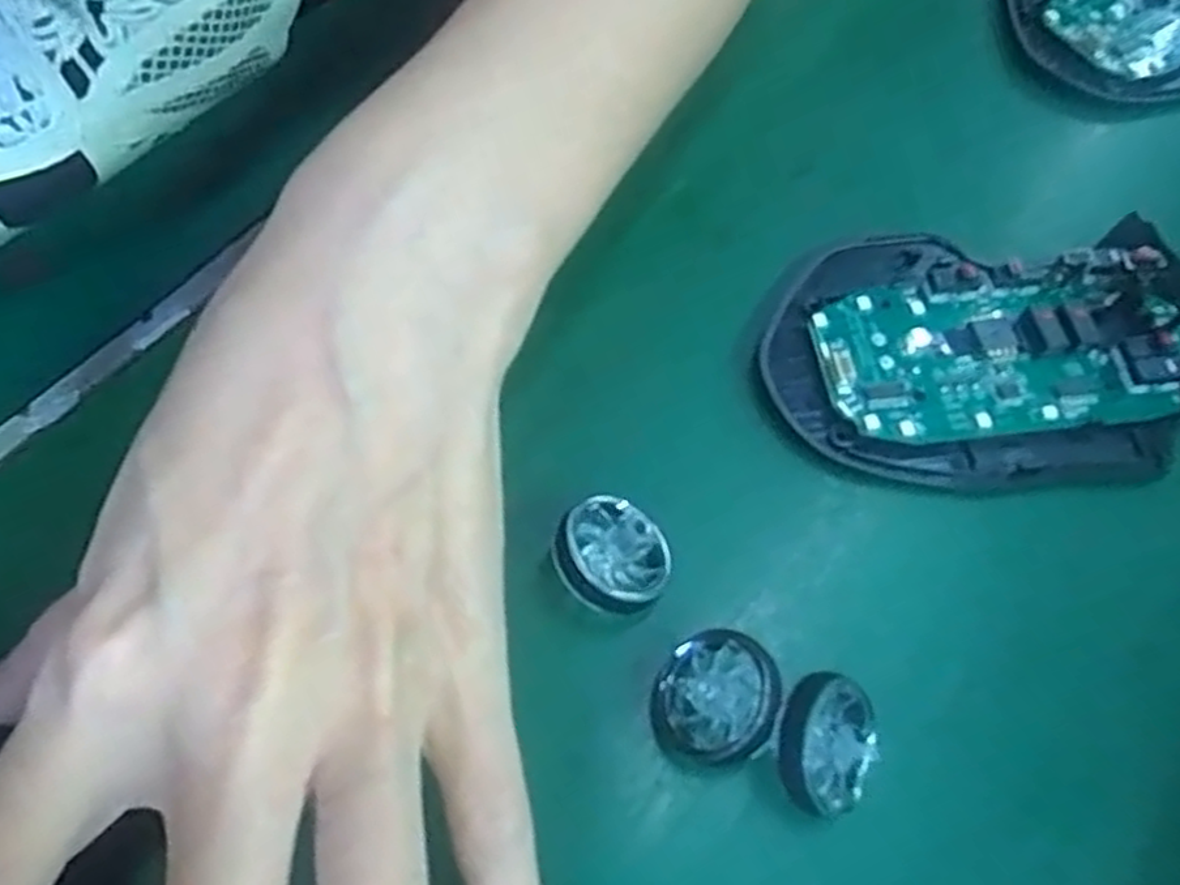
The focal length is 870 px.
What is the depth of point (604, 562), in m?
0.183
